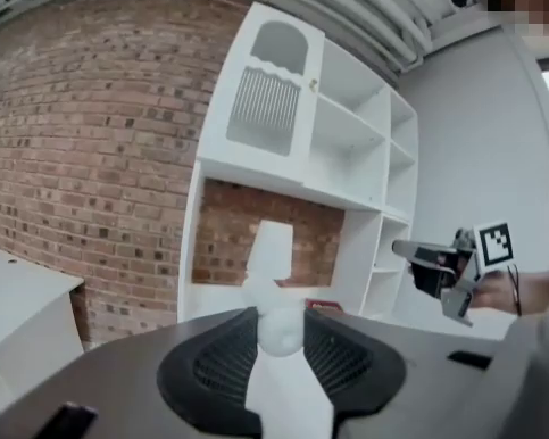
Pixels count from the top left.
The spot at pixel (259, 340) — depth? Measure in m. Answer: Roughly 0.104 meters.
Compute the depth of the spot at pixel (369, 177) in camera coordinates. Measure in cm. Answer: 72.8 centimeters, roughly.
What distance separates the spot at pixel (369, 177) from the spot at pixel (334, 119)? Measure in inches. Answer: Close to 12.3 inches.
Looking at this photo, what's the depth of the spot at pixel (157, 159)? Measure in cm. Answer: I'd estimate 63.5 centimeters.
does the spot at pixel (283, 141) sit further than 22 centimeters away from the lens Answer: Yes.
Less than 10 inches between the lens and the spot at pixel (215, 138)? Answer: No.
